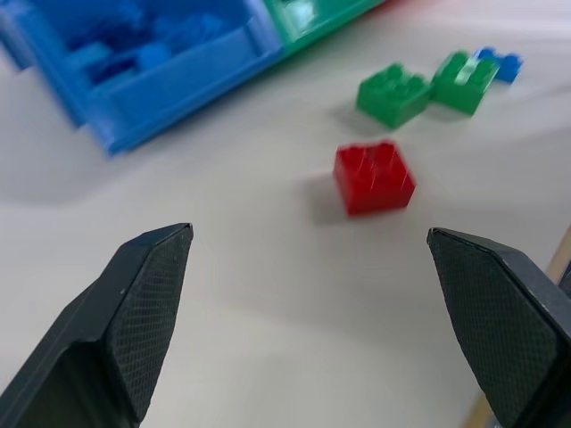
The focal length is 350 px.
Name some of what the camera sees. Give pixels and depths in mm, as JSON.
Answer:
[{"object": "small red square brick", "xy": [375, 177], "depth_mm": 174}]

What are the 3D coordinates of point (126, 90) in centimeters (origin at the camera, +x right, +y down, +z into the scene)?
(-8.4, -6.6, 18.5)

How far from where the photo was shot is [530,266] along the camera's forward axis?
7.2cm

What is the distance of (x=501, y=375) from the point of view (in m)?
0.069

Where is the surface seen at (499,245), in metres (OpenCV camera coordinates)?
(0.049, 0.007, 0.080)

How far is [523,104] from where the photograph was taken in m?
0.229

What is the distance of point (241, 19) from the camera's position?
0.712 ft

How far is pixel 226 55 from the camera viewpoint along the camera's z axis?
0.689 ft

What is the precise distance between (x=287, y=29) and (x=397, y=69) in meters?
0.076

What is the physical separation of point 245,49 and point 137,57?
0.064m

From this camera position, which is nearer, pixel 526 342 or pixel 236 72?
pixel 526 342

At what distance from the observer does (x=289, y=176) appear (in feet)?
0.648

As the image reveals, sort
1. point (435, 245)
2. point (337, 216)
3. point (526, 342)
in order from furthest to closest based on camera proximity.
point (337, 216), point (435, 245), point (526, 342)

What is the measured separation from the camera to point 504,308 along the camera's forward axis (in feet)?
0.226

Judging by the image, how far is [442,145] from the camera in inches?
8.34

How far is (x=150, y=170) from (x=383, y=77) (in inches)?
6.09

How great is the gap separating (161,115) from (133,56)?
0.046m

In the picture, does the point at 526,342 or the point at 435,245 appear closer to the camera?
the point at 526,342
